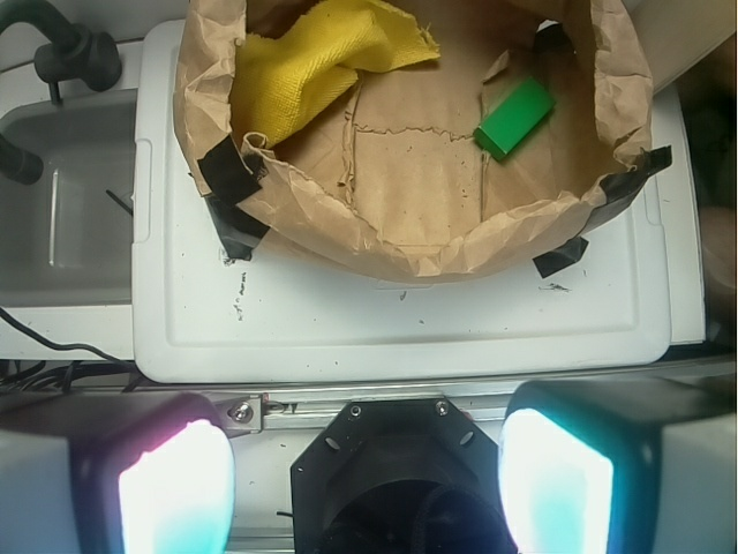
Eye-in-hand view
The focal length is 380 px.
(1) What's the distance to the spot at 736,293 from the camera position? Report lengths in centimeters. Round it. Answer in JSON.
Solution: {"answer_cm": 28}
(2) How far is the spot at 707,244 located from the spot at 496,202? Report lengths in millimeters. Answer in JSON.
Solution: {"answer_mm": 184}
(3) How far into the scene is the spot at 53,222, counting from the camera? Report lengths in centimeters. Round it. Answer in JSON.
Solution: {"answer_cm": 29}
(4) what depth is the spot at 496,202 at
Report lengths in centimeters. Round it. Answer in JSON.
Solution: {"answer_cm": 29}
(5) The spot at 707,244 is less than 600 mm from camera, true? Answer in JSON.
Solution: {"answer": true}
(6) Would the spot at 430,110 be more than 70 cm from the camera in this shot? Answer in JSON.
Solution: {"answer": false}
